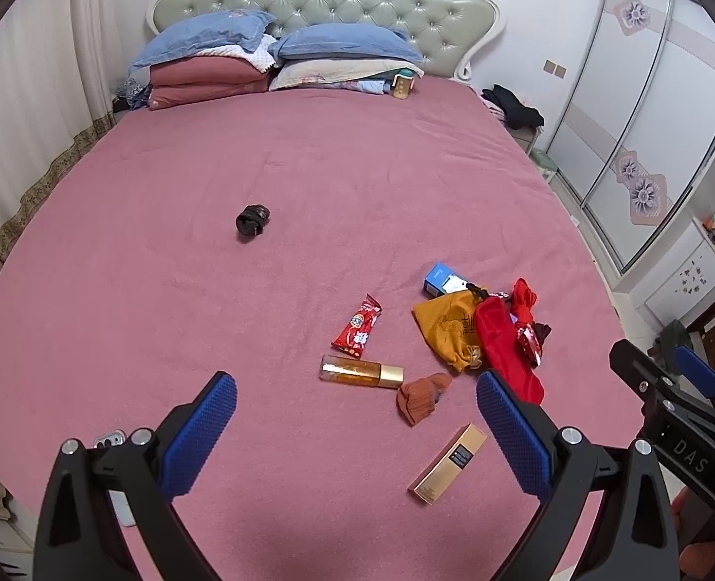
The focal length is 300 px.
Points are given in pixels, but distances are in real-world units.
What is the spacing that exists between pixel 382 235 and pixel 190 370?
423 millimetres

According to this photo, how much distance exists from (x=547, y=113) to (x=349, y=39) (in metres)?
1.54

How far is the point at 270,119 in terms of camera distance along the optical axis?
86.6 cm

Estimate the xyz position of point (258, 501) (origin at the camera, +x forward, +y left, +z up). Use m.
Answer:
(0.298, 0.126, -0.268)

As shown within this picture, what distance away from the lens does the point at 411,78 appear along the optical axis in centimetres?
103.6

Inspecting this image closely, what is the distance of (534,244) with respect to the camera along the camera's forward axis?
63.1cm

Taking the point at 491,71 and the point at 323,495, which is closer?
the point at 323,495

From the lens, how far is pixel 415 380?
1.385 ft

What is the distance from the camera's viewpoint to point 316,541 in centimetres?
27.6

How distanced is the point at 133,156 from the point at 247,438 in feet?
3.14

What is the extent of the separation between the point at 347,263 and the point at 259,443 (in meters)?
0.33

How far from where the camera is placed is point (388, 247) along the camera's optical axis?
568 millimetres

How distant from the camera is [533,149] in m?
1.78

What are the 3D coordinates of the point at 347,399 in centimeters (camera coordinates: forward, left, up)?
(39.6, 1.3, -14.9)

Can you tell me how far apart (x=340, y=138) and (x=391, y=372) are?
69.5 centimetres

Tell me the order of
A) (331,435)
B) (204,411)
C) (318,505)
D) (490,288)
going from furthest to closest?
(490,288)
(331,435)
(318,505)
(204,411)

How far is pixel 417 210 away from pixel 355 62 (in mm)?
893

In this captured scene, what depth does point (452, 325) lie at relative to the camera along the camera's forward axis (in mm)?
440

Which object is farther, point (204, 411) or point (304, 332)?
point (304, 332)

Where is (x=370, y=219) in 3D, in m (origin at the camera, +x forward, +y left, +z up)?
(0.608, -0.026, 0.146)

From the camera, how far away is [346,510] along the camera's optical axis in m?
0.31

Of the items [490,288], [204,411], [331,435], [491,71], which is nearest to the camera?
[204,411]

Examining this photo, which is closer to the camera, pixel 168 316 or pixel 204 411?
pixel 204 411
